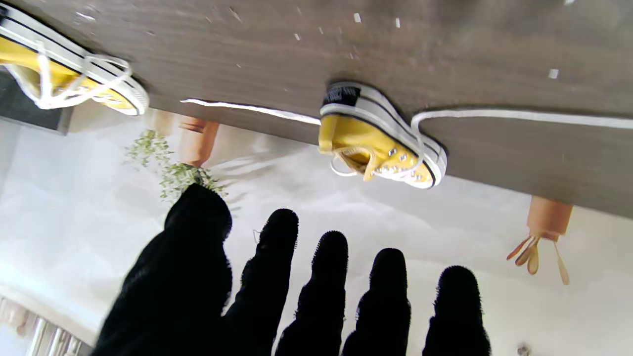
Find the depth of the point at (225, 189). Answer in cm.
55.0 centimeters.
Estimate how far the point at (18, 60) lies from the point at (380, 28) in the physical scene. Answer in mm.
363 millimeters.
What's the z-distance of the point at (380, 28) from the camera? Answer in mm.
167 millimeters.
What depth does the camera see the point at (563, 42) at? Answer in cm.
13.6 centimeters.
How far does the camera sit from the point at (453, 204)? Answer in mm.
442 millimeters.
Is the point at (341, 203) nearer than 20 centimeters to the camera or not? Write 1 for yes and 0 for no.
0
